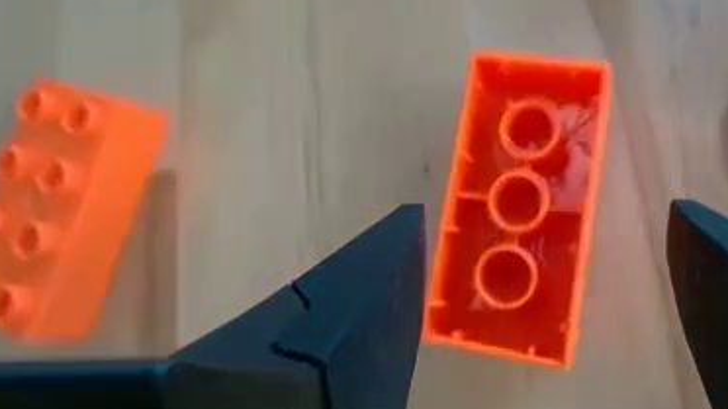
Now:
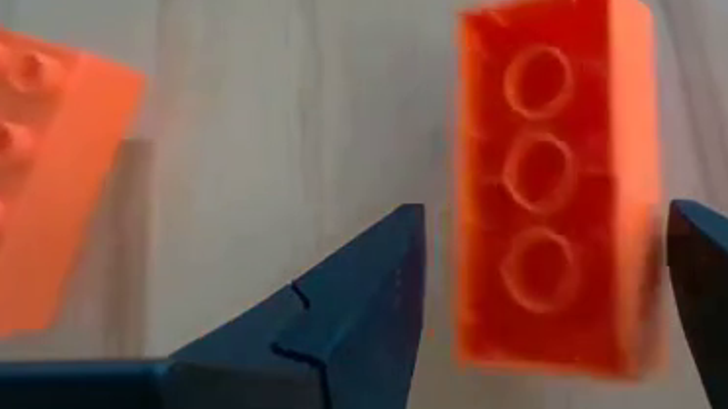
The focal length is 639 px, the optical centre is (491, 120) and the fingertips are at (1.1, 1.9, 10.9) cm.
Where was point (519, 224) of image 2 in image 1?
[496, 239]
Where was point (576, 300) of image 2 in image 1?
[532, 300]
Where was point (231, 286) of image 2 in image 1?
[247, 295]
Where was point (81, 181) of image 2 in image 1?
[118, 207]
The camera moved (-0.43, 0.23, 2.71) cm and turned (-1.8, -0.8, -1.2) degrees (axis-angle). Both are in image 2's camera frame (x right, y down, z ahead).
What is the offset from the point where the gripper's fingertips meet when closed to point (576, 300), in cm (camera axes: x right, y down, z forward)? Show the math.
Match in image 1: (532, 300)
Lens distortion: small
With the camera's turn undone = (532, 300) rotated by (1.8, 0.8, 1.2) degrees = (537, 280)
Disparity in x = 537 − 576 = -39 px
Pixels from centre = 537 − 491 = 46 px
Depth = (focal length × move right − pixels from centre × move ahead) / disparity = (639 × (-0.43) − 46 × 2.71) / (-39) = (-274.77 − 124.66) / (-39) = -399.43 / (-39) = 10.2 cm
Right of the camera = (x − centre x) × depth / focal length = (576 − 491) × 10.2 / 639 = 1.4 cm
Down from the camera = (y − centre y) × depth / focal length = (300 − 120) × 10.2 / 639 = 2.9 cm
Offset = (right, down, depth) − fingertips = (1.4, 2.9, 10.2) − (1.1, 1.9, 10.9) = (0.3, 1.0, -0.7) cm
Would closing now pinch that exact spot? yes
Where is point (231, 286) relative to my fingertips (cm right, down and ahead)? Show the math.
Match in image 1: (247, 295)
Lens distortion: small
With the camera's turn undone = (247, 295) rotated by (1.8, 0.8, 1.2) degrees = (256, 268)
Disparity in x = 256 − 231 = 25 px
Pixels from centre = 256 − 491 = -235 px
Depth = (focal length × move right − pixels from centre × move ahead) / disparity = (639 × (-0.43) − (-235) × 2.71) / 25 = (-274.77 − (-636.85)) / 25 = 362.08 / 25 = 14.5 cm
Right of the camera = (x − centre x) × depth / focal length = (231 − 491) × 14.5 / 639 = -5.9 cm
Down from the camera = (y − centre y) × depth / focal length = (286 − 120) × 14.5 / 639 = 3.8 cm
Offset = (right, down, depth) − fingertips = (-5.9, 3.8, 14.5) − (1.1, 1.9, 10.9) = (-7.0, 1.9, 3.6) cm
Would closing now pinch that exact spot? no
